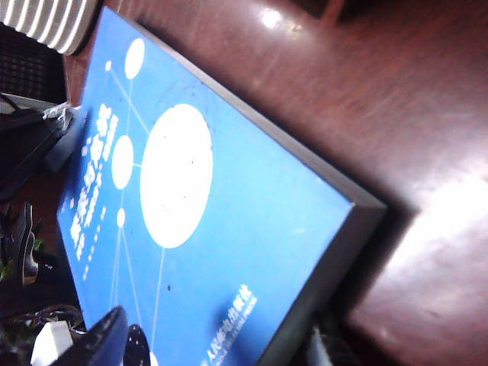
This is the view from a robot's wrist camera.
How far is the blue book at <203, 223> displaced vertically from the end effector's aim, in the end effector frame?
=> 10 millimeters up
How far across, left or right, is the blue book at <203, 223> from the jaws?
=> 7 millimeters left
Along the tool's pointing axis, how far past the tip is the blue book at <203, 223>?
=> 29 millimeters
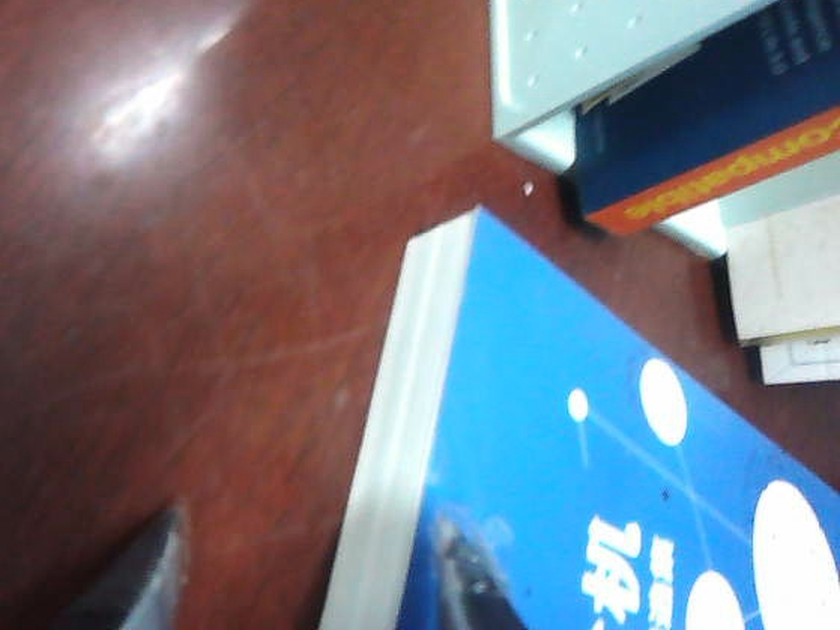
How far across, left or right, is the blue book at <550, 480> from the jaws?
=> 42 millimeters right
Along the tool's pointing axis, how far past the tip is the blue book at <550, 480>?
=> 26 millimeters
